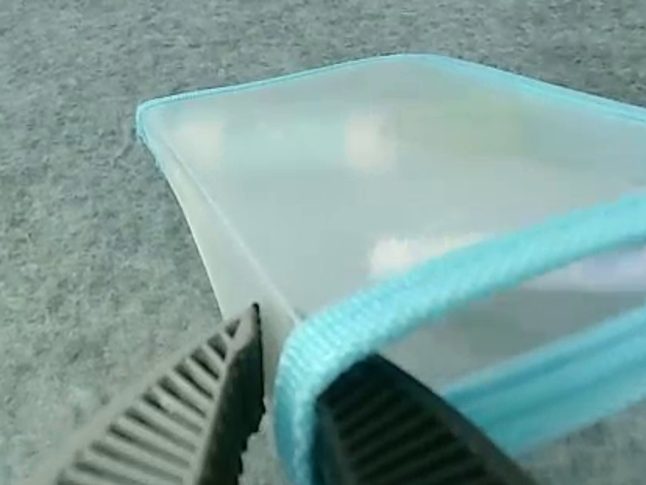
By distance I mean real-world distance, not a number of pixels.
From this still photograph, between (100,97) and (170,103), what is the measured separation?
3.2cm

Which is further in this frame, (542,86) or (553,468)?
(542,86)

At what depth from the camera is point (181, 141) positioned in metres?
0.25

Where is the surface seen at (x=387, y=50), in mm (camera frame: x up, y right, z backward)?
(80, 27, -288)

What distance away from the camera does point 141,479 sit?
0.09 m

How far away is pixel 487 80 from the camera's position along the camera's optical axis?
25.6 centimetres

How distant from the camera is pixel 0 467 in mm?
192

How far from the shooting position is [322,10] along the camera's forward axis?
1.011 feet

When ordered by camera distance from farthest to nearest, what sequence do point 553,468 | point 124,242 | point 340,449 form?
point 124,242 → point 553,468 → point 340,449

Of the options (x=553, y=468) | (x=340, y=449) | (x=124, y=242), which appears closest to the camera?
(x=340, y=449)

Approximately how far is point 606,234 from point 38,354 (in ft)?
0.55

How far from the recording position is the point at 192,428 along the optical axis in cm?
9.7

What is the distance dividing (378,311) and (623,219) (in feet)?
0.14

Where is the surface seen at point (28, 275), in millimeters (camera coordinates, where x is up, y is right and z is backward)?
(-10, -94, -230)

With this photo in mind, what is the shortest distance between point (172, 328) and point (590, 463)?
0.394ft

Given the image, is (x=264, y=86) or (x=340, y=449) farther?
(x=264, y=86)

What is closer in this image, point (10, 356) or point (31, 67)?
point (10, 356)

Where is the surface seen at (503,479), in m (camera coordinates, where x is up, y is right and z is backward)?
(-0.028, 0.021, -0.084)

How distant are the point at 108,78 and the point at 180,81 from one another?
0.098ft

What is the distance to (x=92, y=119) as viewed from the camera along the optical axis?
274 mm

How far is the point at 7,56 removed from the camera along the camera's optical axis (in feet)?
1.00

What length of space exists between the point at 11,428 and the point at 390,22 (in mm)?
209

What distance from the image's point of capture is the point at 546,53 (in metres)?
0.27
